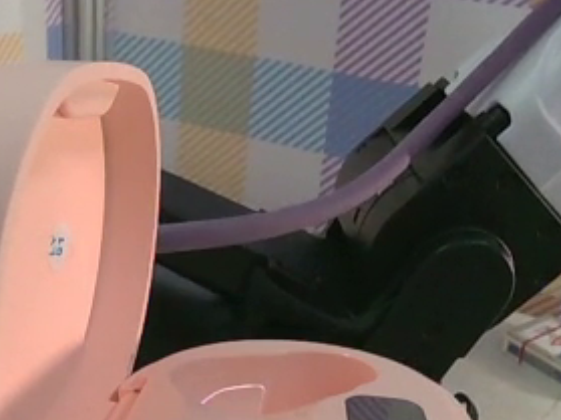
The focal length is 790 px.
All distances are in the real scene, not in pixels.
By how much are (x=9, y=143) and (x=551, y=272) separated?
221 mm

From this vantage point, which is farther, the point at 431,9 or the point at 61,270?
the point at 431,9

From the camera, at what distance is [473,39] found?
28.71 inches

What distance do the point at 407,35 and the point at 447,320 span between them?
55.4 cm

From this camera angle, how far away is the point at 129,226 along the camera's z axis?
10.3 cm

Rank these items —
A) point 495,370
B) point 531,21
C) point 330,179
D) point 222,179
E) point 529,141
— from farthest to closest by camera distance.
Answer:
point 222,179 > point 330,179 > point 495,370 > point 531,21 > point 529,141

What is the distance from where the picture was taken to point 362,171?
0.282m

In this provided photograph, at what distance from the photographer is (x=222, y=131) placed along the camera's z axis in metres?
0.873

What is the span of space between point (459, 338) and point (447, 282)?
0.021 metres

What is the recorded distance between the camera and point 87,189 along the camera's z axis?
9.6 cm

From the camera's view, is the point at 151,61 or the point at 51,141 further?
the point at 151,61

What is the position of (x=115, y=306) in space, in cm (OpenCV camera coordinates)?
(-2.1, 1.2, 10.2)

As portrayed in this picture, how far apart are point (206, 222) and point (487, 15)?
1.806 ft

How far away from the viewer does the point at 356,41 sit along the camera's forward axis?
77.7 cm

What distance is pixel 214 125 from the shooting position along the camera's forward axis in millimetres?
874

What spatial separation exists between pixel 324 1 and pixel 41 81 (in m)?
0.739

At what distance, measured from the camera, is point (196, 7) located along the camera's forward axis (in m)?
0.839

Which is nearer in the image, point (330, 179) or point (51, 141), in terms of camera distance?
point (51, 141)

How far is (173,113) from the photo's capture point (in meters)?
0.891

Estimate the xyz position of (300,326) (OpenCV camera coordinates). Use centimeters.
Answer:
(0.7, 3.8, 25.8)

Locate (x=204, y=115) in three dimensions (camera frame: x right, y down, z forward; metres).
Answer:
(-0.085, -0.105, 0.876)

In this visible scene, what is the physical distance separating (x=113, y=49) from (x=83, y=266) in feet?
2.754

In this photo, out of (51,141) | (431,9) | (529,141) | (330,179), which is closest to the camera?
(51,141)
